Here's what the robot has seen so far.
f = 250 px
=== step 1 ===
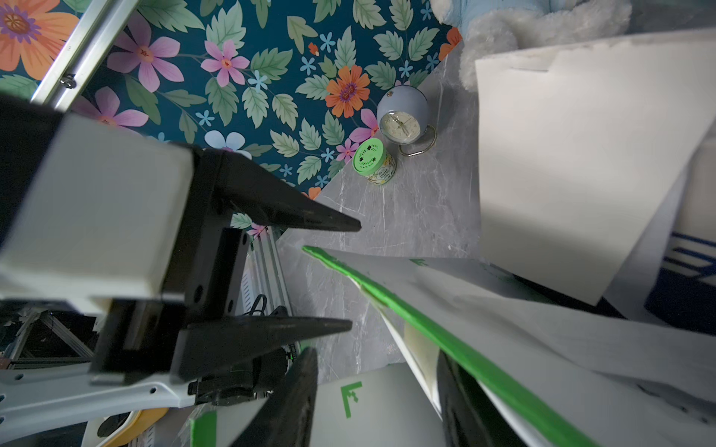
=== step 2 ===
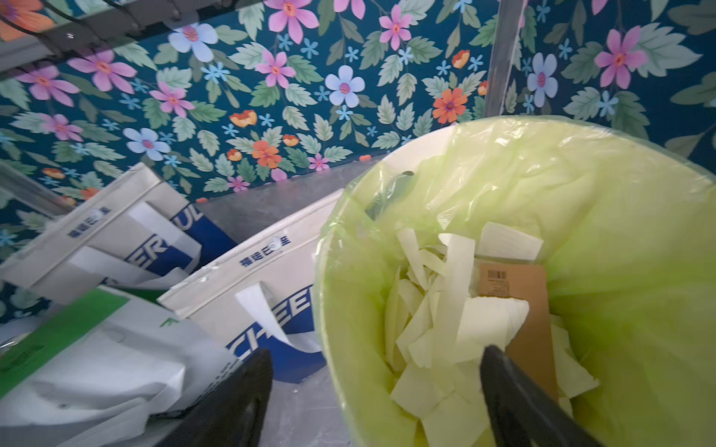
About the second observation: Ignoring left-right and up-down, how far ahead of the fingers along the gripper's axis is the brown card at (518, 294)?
Roughly 16 centimeters
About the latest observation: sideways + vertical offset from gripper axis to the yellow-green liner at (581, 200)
Right by 18 centimeters, up by 1 centimeter
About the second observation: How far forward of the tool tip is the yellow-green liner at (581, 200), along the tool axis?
Roughly 13 centimeters
